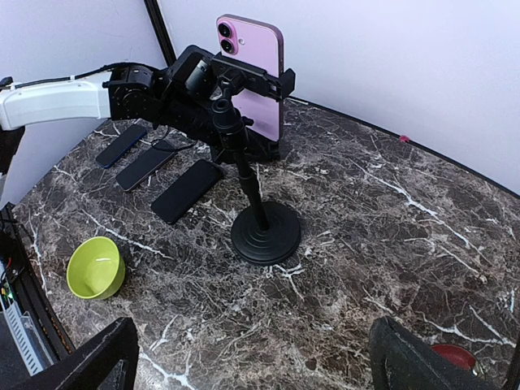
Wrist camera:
Compared with the pink phone at 249,41, the stand at 266,236 is, in distance from the camera, farther.
Compared with the stand at 266,236, the jaws are further to the left in the image.
Vertical direction of the pink phone at 249,41 from the stand at 266,236 in the frame: up
